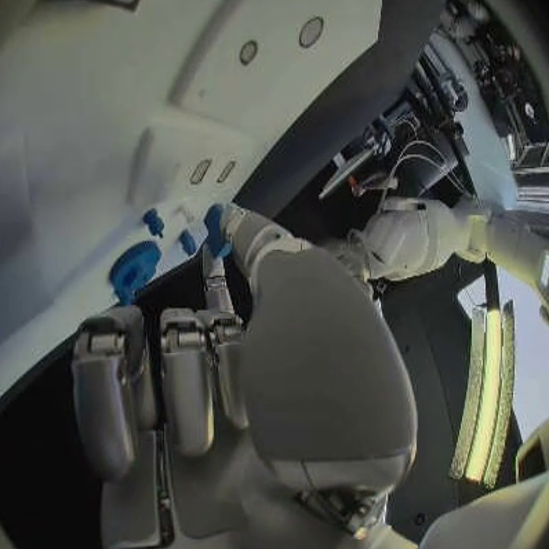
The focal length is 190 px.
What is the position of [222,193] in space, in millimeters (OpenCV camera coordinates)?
(-63, -82, 220)

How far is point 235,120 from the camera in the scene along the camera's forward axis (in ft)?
0.412

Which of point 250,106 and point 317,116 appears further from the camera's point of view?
point 317,116

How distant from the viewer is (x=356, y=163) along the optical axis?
4.190ft

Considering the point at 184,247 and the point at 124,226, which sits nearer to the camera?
the point at 124,226

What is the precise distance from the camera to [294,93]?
0.144 meters

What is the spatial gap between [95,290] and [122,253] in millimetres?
50

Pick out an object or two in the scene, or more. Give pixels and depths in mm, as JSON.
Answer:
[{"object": "blue gear", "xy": [137, 268], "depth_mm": 159}]

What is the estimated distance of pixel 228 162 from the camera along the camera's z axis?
0.167 m

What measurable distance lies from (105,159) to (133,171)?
0.024m

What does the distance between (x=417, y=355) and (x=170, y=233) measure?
8.564 ft

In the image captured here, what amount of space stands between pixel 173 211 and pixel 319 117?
0.218m

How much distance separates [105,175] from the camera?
0.073 m

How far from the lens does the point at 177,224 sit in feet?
0.637

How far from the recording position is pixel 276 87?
121 mm

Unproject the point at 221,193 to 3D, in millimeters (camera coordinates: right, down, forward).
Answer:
(-64, -81, 217)

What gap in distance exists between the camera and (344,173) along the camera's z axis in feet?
4.509

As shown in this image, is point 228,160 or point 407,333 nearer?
point 228,160
